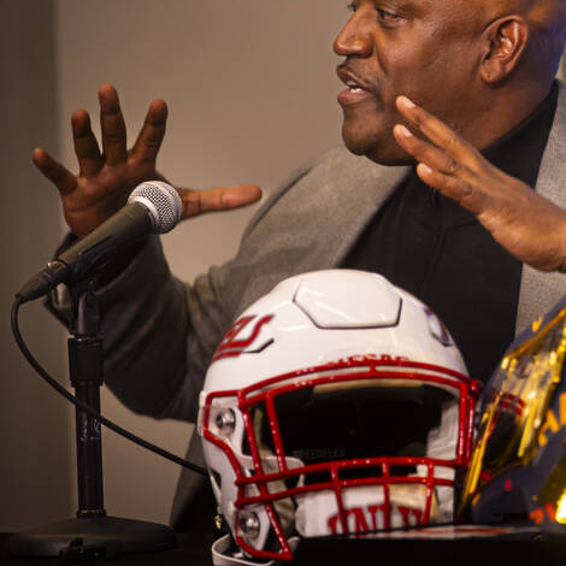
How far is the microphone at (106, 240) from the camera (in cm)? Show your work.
Edge pixels: (15, 296), (181, 201)
Real span parallel to the image plane ≈ 17.6 cm
Span in pixels = √((181 - 15)² + (296 - 201)²) = 191 px
Focal length ≈ 4610 px
Depth = focal length · real span / span in pixels = 4610 · 17.6 / 191 = 424.8 cm
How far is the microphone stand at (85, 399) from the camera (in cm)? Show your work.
Edge pixels: (92, 293), (19, 557)
Real span parallel to the image plane ≈ 24.8 cm
Span in pixels = √((92 - 19)² + (557 - 293)²) = 274 px
Depth = focal length · real span / span in pixels = 4610 · 24.8 / 274 = 417.3 cm
